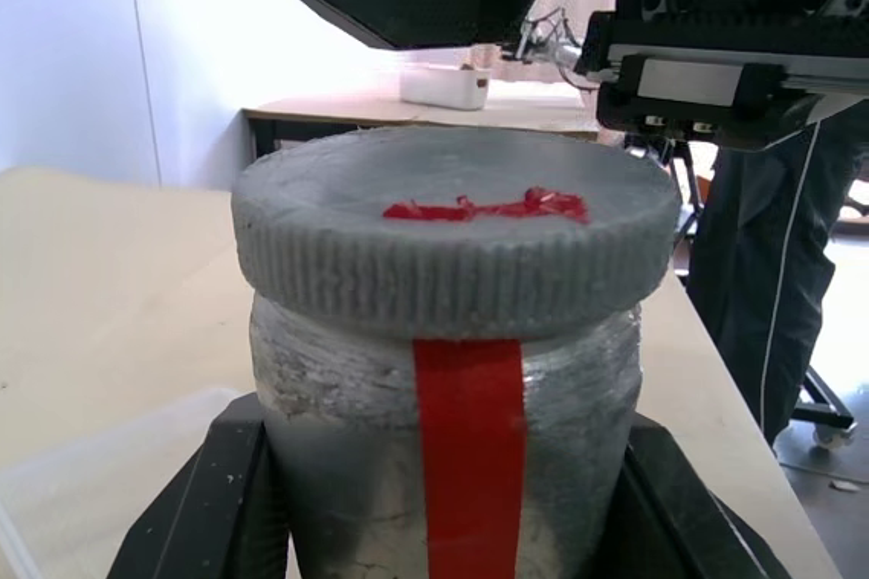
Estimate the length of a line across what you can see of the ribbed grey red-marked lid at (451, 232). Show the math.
True size ≈ 4.4 cm
Edge pixels: (235, 227), (671, 238)
Size in pixels = √((671 − 235)² + (238 − 227)²) = 436 px
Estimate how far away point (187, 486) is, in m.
0.068
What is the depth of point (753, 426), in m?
0.282
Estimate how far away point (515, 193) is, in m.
0.062
